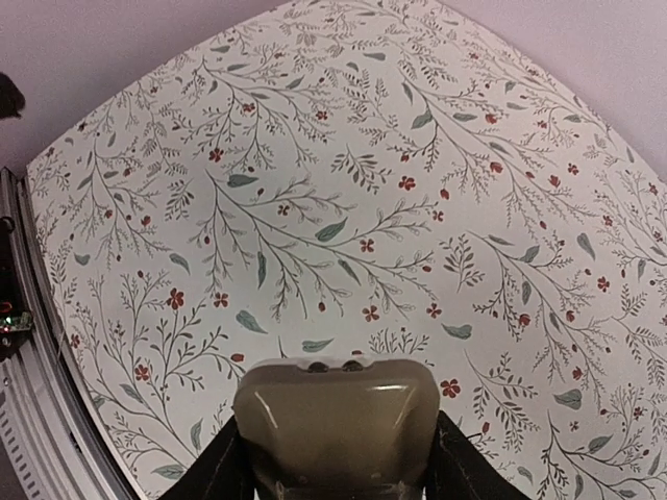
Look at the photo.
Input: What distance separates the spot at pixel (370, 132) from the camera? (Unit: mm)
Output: 372
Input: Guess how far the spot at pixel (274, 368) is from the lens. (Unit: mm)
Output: 79
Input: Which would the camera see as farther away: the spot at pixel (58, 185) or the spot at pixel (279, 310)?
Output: spot at pixel (58, 185)
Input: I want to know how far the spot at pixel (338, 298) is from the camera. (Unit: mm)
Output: 302
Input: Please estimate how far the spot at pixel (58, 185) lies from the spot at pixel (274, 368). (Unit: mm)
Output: 465
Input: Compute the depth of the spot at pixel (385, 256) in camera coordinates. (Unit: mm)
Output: 316
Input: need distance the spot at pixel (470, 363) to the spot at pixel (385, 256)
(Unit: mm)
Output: 120
